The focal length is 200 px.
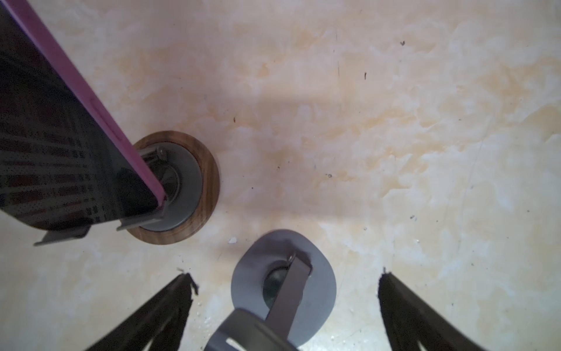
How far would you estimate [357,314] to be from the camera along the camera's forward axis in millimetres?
162

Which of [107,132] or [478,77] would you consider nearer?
[107,132]

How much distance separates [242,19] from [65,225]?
8.22 inches

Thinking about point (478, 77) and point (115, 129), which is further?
point (478, 77)

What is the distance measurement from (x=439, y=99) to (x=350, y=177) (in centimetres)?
10.8

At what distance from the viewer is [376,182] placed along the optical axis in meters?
0.175

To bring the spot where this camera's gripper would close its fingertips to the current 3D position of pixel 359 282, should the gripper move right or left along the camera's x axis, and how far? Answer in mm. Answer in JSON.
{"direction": "right", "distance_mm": 64}

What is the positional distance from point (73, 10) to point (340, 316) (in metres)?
0.382

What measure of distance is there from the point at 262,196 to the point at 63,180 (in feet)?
0.394

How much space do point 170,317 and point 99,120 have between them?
0.257ft

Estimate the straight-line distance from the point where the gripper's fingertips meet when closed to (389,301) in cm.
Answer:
4.7

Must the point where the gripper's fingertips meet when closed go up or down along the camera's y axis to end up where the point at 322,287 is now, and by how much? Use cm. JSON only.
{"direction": "down", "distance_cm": 3.9}

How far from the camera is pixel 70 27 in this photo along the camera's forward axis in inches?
8.05

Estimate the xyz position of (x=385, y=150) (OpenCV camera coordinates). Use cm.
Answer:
(9.1, -1.9, 17.8)

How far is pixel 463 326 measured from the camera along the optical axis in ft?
0.520

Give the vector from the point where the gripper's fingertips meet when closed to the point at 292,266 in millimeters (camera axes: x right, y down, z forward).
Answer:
(7, 18, 63)

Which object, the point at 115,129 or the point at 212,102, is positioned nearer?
the point at 115,129

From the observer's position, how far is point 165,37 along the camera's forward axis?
199 millimetres

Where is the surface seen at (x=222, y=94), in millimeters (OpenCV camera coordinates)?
(-60, -71, 190)

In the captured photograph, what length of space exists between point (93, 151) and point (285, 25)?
18.9 cm

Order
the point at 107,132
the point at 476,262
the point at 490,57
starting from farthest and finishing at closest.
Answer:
the point at 490,57, the point at 476,262, the point at 107,132

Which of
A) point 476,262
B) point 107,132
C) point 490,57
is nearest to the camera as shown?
point 107,132

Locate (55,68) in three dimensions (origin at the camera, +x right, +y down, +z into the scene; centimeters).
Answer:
(-7.4, -3.2, 6.4)

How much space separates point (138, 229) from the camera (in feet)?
0.555

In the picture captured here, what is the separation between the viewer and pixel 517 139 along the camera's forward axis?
6.88 inches

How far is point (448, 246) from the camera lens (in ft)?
0.545

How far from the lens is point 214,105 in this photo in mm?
189
